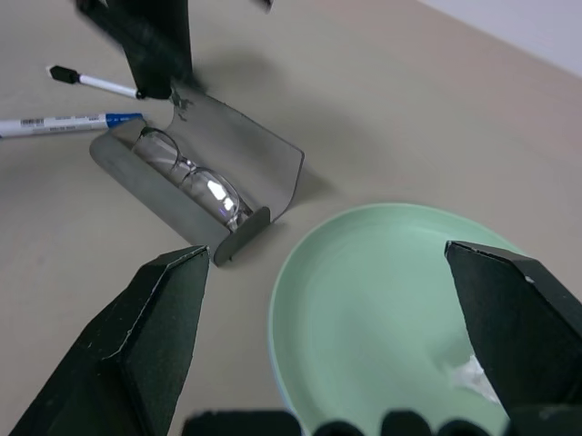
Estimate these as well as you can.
### For the log: distance between the spot at pixel (x=320, y=30) and the spot at pixel (x=25, y=83) (cm)? Reply in plain English.
Best guess: 34.8 centimeters.

### Camera-to-spot at pixel (x=543, y=313) range (cm)? Reply in plain English.
Estimated at 6.6 centimeters.

### How far does the spot at pixel (x=543, y=313) sit from the spot at pixel (x=558, y=166) (cm)? Reply in plain English.
I get 36.9 centimeters.

### how far away is the spot at pixel (x=508, y=332) from the spot at pixel (x=515, y=192)
(Unit: cm) Reply in plain English.
Close to 30.0 centimeters.

### From where this photo was taken, how far away is the spot at pixel (x=320, y=30) (cm)? Reply in plain English.
Estimated at 47.4 centimeters.

### So how far away from us is the spot at pixel (x=508, y=332) in this picture (cm)? Reply in plain English.
I'd estimate 7.5 centimeters.

### Which is farther away in this picture, the spot at pixel (x=22, y=290) or the spot at pixel (x=515, y=192)? Reply in plain English.
The spot at pixel (x=515, y=192), by depth.

